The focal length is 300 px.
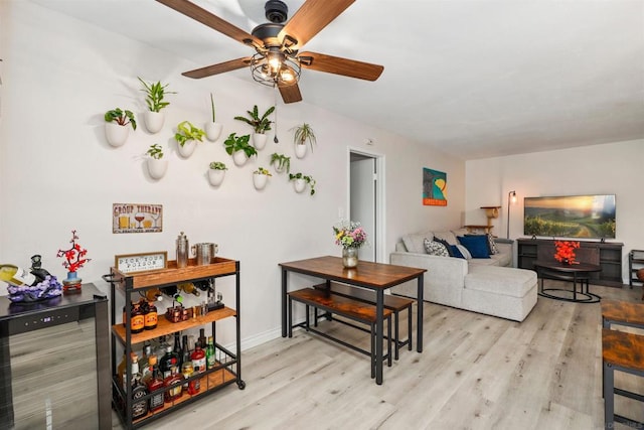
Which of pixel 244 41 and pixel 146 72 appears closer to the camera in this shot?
pixel 244 41

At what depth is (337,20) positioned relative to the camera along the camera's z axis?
187cm

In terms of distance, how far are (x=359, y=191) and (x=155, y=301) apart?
3183mm

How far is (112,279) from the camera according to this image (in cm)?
184

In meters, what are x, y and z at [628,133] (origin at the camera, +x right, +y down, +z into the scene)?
(4.62, -1.23, 4.57)

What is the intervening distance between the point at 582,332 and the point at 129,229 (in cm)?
427

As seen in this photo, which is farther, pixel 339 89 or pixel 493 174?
pixel 493 174

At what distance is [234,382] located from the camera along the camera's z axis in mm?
2170

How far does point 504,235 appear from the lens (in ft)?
20.6

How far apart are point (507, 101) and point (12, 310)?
4190 mm

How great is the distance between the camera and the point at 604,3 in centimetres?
174

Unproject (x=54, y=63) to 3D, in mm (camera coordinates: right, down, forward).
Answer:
(-1601, -904, 1815)

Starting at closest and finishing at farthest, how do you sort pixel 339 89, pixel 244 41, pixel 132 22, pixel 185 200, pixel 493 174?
pixel 244 41
pixel 132 22
pixel 185 200
pixel 339 89
pixel 493 174

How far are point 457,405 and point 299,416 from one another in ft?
3.39

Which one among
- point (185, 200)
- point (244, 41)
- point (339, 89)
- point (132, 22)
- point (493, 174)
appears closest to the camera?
point (244, 41)

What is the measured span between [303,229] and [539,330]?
2709 mm

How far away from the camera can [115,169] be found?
2025mm

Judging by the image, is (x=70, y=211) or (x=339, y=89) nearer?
(x=70, y=211)

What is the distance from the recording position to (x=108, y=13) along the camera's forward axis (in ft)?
6.02

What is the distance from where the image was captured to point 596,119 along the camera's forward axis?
152 inches

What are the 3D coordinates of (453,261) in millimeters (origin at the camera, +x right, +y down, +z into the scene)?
(1693, 597, 3906)

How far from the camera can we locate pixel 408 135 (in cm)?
464

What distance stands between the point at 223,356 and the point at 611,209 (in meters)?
6.45
